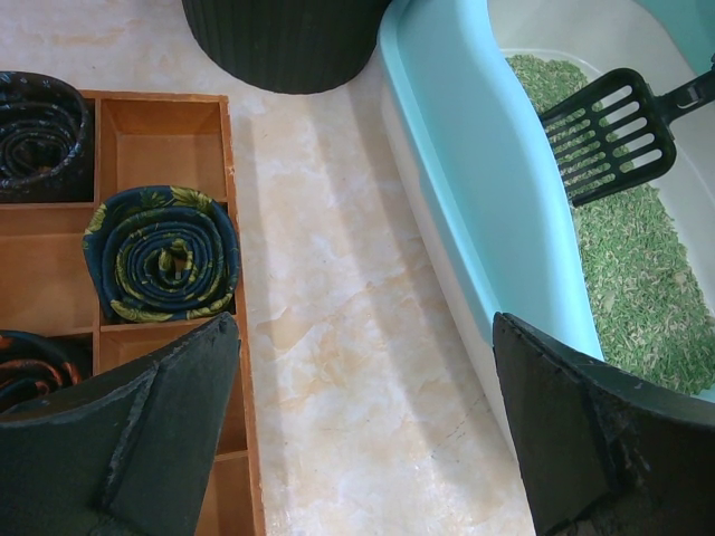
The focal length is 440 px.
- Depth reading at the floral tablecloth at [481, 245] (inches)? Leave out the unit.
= Not in frame.
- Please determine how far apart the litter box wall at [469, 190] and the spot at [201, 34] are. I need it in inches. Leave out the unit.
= 10.7
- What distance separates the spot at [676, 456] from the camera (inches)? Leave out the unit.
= 2.4
